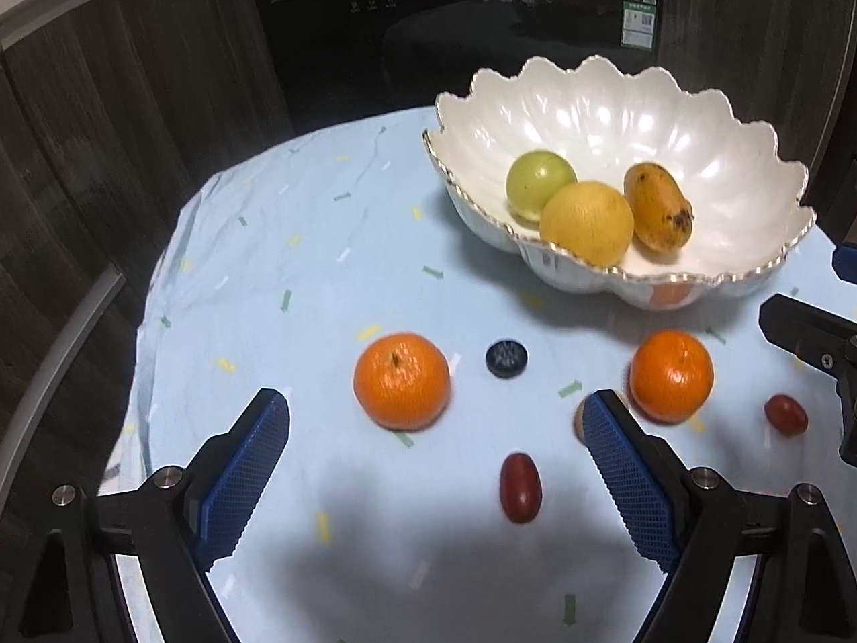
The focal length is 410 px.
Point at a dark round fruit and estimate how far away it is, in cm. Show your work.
Position in the image: (508, 357)
Opposite edges: (485, 359), (527, 359)
Size in the image = 527 − 485 = 42 px
True size ≈ 2.2 cm
Distance from the camera = focal length × true size / size in the image = 410 × 2.2 / 42 = 21.5 cm
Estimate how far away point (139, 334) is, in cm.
24.5
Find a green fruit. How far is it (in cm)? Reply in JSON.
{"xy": [538, 175], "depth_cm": 24.9}
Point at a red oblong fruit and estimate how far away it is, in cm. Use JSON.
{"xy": [519, 478], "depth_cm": 16.1}
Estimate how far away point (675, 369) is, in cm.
16.6
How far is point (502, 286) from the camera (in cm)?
25.3
